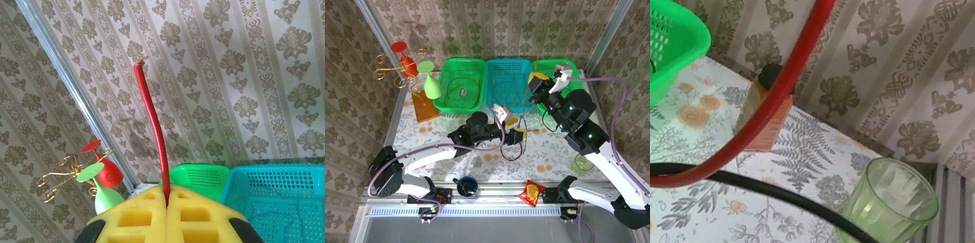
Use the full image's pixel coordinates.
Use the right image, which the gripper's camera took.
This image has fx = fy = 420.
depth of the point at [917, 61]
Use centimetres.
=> 60 cm.
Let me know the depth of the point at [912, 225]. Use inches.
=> 16 in.
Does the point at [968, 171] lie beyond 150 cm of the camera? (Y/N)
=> N.
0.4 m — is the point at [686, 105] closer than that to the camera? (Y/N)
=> N.
